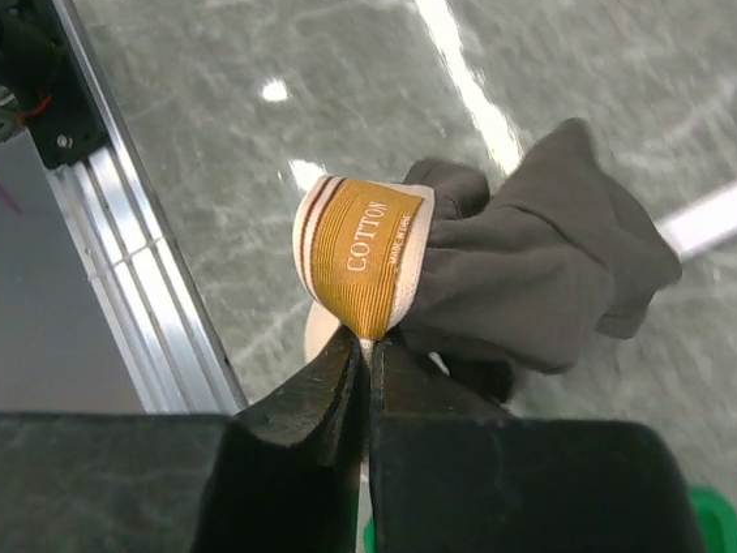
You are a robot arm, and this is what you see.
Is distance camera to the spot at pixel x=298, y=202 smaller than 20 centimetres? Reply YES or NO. NO
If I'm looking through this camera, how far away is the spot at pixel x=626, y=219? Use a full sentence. The spot at pixel x=626, y=219 sits 30.8 centimetres from the camera.
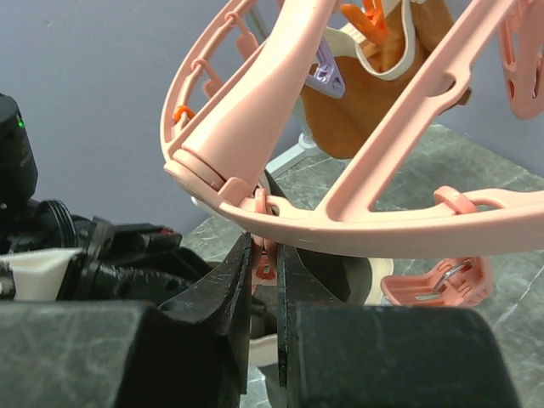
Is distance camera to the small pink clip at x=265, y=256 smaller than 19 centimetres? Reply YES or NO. YES
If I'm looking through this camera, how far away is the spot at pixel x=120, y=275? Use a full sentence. The spot at pixel x=120, y=275 sits 17.1 centimetres from the camera.
